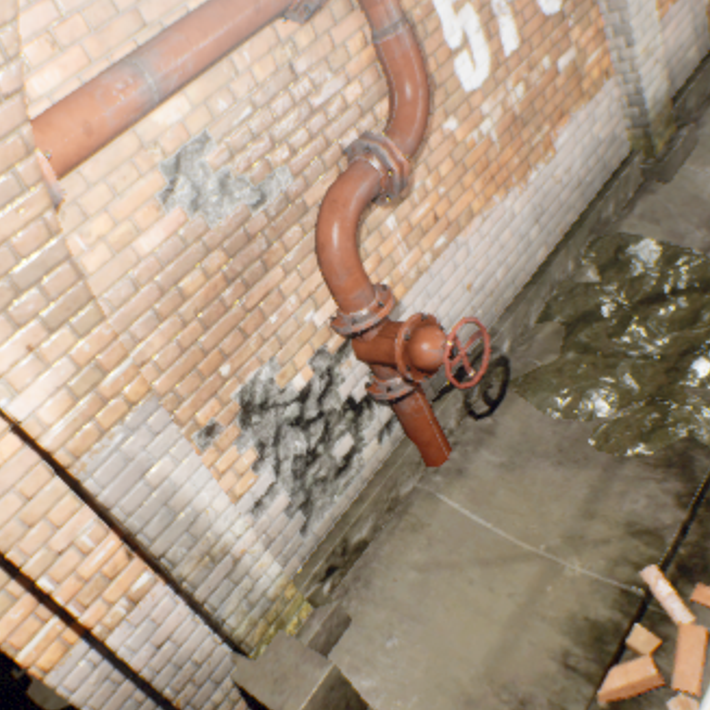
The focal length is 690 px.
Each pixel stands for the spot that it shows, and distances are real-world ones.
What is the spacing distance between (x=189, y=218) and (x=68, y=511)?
1403 millimetres

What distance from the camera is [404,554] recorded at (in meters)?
4.08

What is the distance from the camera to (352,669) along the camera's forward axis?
3684 mm

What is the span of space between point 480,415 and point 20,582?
2.96 m

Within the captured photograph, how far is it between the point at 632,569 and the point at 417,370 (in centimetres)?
156

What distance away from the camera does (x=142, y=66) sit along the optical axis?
2.75m

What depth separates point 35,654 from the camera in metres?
2.89

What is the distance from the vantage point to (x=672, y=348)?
480 cm

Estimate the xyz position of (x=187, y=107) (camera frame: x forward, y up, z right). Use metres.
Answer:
(3.11, 1.09, -0.76)

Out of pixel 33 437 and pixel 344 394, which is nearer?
pixel 33 437

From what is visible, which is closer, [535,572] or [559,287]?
[535,572]

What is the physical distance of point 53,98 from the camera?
8.81 ft

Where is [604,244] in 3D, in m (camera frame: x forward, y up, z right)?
(5.51, 0.81, 1.86)

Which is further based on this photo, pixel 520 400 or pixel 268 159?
pixel 520 400

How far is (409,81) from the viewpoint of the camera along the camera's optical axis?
12.7 ft

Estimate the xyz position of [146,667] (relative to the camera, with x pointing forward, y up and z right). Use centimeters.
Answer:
(312, -148, -99)

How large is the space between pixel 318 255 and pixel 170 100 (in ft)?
3.47

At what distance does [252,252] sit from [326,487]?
1424mm

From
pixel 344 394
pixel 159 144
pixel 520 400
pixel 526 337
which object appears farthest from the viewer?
pixel 526 337

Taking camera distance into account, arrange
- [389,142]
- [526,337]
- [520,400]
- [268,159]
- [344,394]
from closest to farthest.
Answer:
[268,159]
[389,142]
[344,394]
[520,400]
[526,337]

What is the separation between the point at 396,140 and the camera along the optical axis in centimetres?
383

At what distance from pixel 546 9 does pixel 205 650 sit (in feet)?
15.1

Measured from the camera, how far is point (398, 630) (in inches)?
150
